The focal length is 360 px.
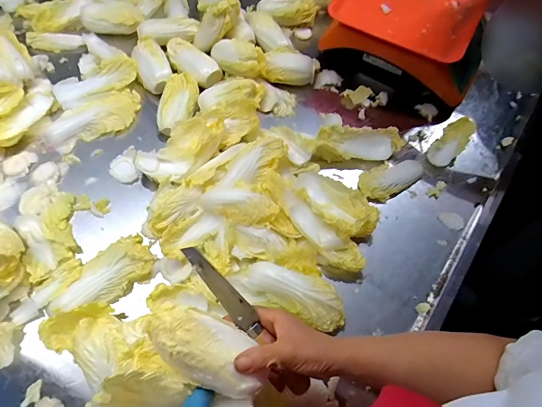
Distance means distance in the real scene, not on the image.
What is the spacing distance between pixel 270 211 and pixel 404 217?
0.704 ft

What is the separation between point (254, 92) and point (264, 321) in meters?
0.402

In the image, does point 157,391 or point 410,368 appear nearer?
point 157,391

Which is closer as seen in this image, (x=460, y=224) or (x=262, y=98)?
(x=460, y=224)

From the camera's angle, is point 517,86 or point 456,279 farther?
point 517,86

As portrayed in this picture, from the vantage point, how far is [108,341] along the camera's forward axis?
0.422 meters

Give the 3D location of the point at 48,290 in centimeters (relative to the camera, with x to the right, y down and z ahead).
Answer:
(-30.4, 11.9, 49.0)

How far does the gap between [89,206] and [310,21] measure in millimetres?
549

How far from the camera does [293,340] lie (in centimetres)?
36.1

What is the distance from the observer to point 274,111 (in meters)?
0.651

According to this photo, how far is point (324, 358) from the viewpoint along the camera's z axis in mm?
357

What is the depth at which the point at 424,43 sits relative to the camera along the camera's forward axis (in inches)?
23.94

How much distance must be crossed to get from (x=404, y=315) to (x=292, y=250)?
18.1 cm

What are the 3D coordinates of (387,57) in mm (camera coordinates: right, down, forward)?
(204, -256, 628)

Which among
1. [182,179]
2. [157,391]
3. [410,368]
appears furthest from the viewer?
[182,179]

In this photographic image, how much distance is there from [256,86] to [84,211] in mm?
347

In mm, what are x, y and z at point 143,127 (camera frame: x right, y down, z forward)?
(-226, -133, 632)

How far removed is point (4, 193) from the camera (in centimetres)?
54.7

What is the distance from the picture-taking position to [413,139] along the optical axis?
0.617 meters

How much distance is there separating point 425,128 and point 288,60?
0.901 ft

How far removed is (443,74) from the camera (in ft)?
1.914

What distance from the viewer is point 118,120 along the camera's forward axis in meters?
0.614

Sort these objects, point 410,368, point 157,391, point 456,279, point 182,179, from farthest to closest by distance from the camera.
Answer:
point 182,179, point 456,279, point 410,368, point 157,391
